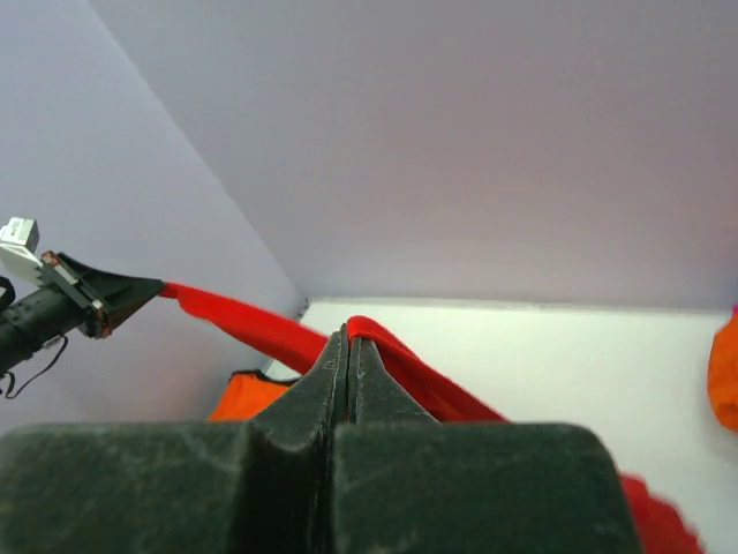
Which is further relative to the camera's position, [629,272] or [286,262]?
[286,262]

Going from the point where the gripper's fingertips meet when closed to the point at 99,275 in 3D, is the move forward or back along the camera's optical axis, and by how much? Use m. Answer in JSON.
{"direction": "forward", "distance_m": 0.389}

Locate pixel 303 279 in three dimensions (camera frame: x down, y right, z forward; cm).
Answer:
(0.1, -18.2, 120.8)

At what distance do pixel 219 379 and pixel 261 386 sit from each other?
0.148 metres

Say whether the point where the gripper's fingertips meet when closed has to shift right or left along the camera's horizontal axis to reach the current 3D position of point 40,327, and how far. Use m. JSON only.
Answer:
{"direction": "left", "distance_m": 0.346}

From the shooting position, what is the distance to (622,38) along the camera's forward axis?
528 millimetres

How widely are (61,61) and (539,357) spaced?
3.236 ft

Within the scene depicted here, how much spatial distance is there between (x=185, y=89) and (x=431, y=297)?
0.674 metres

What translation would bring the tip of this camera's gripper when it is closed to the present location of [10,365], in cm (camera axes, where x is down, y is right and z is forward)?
(6.9, -36.8, 31.3)

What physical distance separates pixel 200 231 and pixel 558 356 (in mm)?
777

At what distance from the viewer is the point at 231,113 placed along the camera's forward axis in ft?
2.918

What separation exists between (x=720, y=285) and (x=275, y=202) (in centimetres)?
85.2

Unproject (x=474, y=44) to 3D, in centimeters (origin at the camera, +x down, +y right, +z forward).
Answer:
(-31.5, 13.7, 60.3)

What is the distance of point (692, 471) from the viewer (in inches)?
22.96

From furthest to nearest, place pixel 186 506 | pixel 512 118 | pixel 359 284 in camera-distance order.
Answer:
pixel 359 284 > pixel 512 118 > pixel 186 506

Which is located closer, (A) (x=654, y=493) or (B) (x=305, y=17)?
(A) (x=654, y=493)

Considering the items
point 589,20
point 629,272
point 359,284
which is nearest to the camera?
point 589,20

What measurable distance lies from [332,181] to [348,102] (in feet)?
0.609

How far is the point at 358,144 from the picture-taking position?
810mm

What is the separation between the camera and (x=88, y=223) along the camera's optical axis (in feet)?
2.668

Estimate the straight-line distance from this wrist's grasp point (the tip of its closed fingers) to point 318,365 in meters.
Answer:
0.039

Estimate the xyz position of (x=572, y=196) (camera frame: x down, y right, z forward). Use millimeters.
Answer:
(-129, 314, 705)

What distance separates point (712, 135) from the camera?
0.561 m

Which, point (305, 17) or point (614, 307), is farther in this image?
point (614, 307)

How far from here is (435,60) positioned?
0.642 m

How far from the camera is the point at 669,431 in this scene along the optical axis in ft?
2.064

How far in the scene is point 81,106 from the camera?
31.58 inches
